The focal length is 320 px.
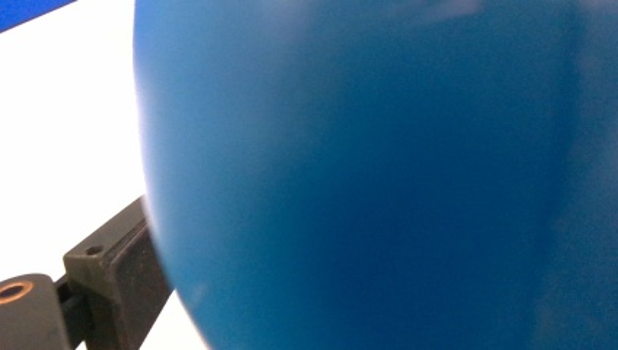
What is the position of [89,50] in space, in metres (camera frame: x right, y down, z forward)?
(-0.200, -0.114, 0.287)

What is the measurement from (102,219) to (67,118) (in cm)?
10.1

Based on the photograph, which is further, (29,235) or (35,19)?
(35,19)

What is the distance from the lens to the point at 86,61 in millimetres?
276

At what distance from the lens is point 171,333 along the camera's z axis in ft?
0.49

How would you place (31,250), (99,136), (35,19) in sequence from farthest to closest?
(35,19)
(99,136)
(31,250)

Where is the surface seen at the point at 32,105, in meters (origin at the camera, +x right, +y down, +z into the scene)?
(-0.211, -0.053, 0.241)

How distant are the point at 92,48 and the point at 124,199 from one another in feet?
0.60

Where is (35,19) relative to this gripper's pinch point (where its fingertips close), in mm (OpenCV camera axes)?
(-282, -161, 203)

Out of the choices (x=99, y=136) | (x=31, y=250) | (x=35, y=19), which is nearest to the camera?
(x=31, y=250)

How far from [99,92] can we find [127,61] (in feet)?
0.14

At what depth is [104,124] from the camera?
0.23 meters

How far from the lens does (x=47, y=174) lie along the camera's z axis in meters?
0.20

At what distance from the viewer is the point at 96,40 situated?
29.7 centimetres

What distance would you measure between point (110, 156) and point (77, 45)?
15.3 centimetres

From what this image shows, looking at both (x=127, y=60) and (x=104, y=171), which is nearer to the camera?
(x=104, y=171)

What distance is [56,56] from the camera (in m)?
0.28

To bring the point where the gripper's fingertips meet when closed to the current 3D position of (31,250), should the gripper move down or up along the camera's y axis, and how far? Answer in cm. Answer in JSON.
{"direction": "down", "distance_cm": 3.5}

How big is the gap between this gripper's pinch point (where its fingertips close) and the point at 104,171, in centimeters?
17.1

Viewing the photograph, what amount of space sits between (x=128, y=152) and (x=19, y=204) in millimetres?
67

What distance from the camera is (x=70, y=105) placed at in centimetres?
24.2

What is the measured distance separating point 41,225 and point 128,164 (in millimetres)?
58

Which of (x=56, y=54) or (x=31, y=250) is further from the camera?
(x=56, y=54)

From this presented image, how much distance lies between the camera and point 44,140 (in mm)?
220

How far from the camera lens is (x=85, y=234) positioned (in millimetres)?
180

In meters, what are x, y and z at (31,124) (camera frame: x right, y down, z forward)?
(-0.202, -0.036, 0.229)
